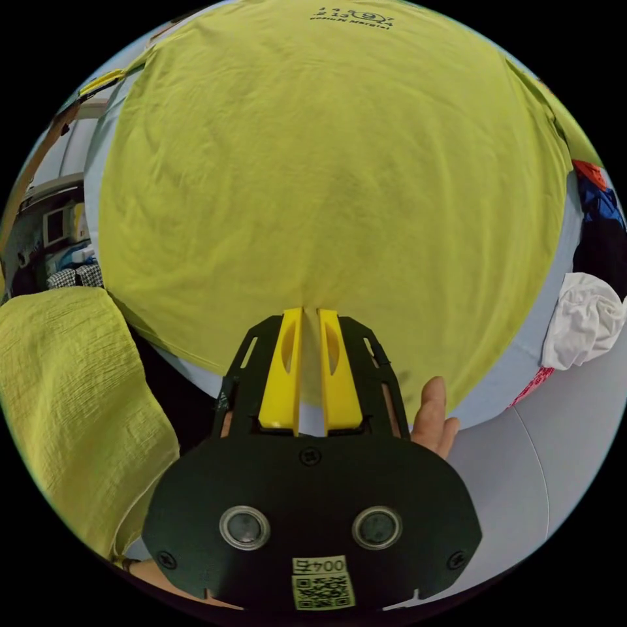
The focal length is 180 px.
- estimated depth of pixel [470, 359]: 10.0 inches
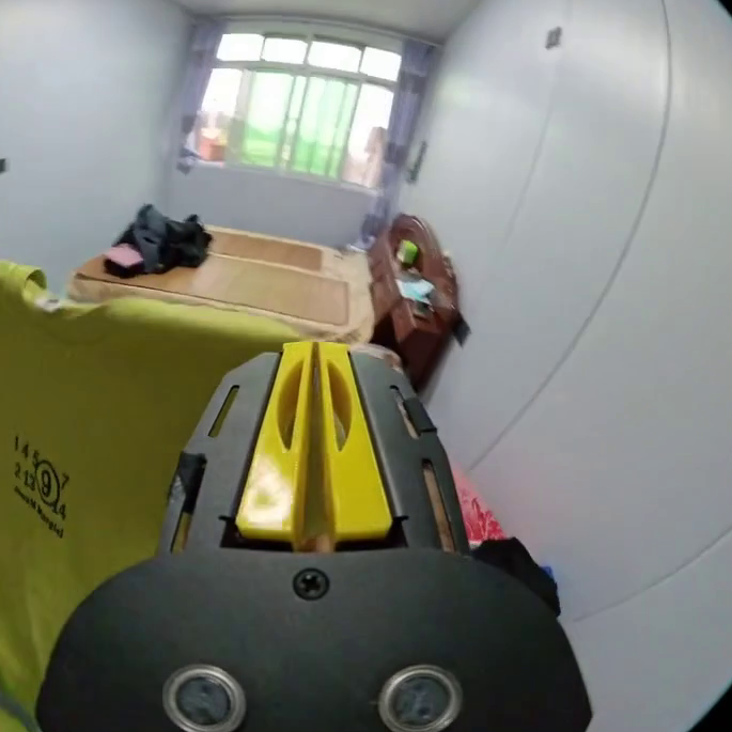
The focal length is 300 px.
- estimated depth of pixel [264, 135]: 114.7 inches
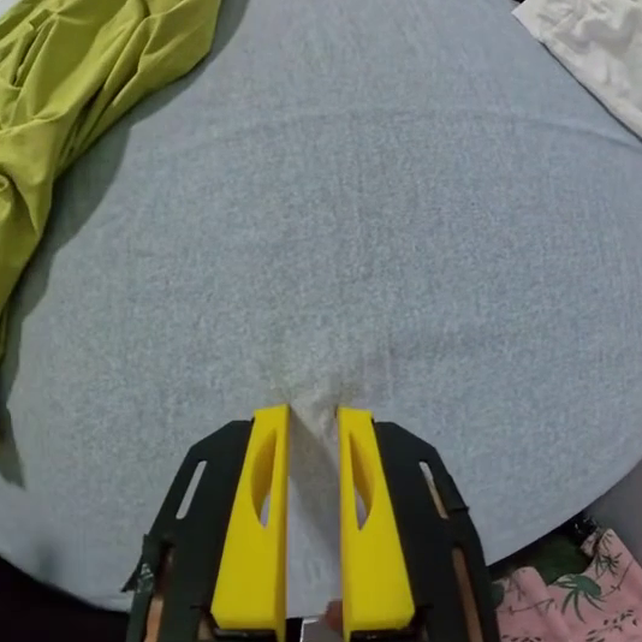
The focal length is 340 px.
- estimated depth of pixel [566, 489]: 8.7 inches
